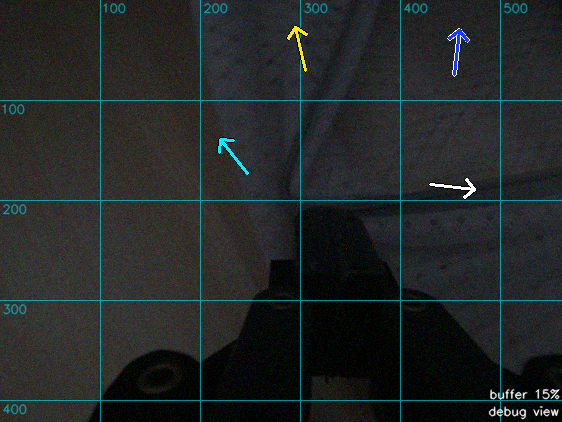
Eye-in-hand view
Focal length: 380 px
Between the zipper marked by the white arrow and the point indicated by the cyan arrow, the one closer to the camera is the zipper marked by the white arrow.
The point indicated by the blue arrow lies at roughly 15.1 cm from the camera.
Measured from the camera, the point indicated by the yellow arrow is 14.2 cm away.
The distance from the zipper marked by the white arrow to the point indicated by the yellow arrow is 8.7 cm.
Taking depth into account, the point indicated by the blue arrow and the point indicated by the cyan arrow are 10.6 cm apart.
